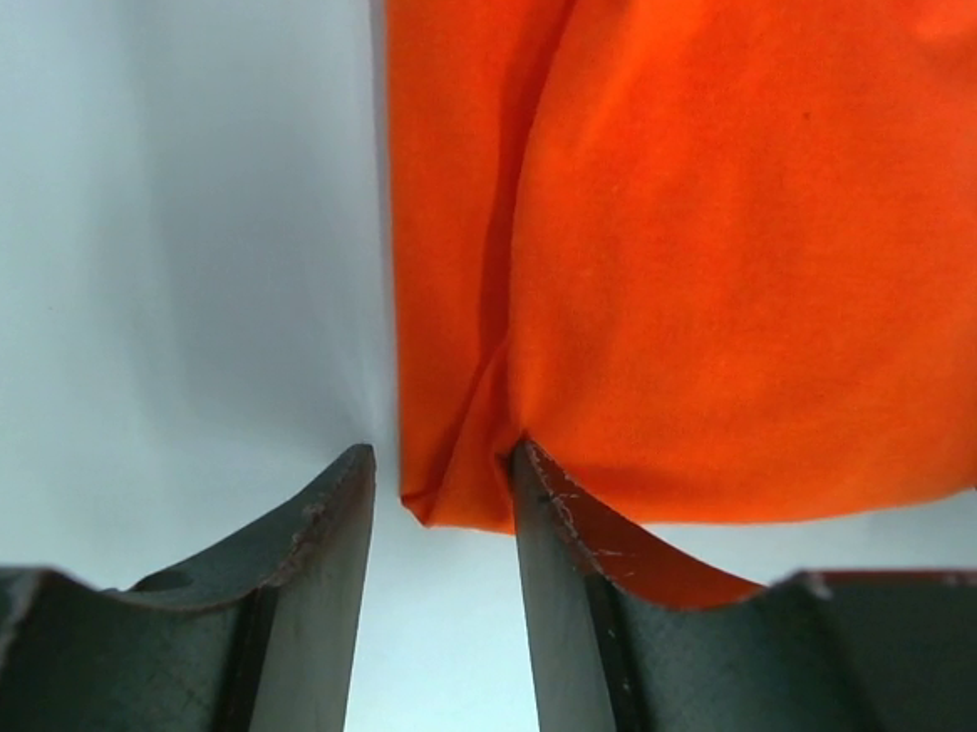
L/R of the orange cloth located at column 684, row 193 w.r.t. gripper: right
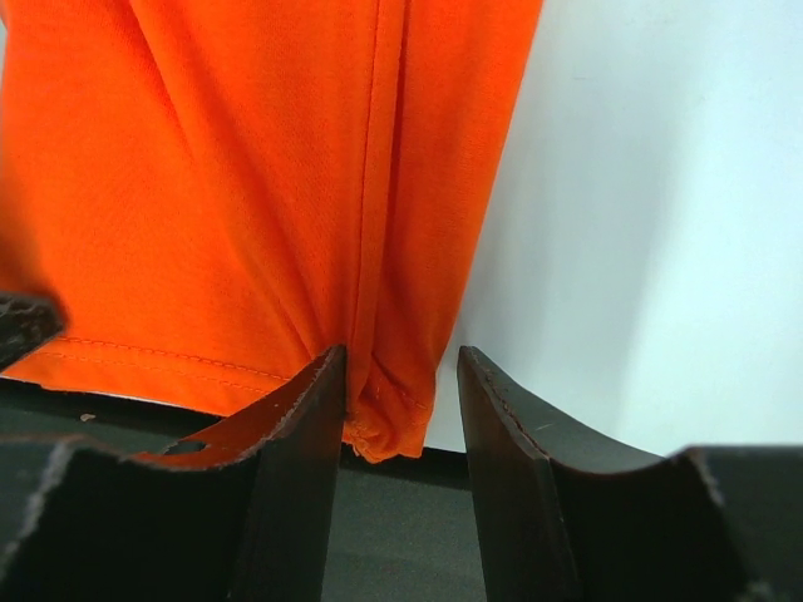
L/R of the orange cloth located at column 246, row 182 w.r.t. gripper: left
